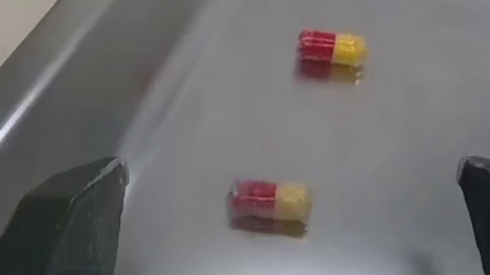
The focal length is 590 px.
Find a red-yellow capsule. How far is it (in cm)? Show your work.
Position in the image: (254, 199)
Edges: (229, 199), (310, 203)
Apparent size = sqrt((310 - 229)**2 + (203 - 199)**2) = 81 px
Real size ~ 1.6 cm
Distance = focal length * real size / apparent size = 590 * 1.6 / 81 = 11.7 cm
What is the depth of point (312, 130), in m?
0.140
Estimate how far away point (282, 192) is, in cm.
11.8
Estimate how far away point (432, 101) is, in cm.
14.5
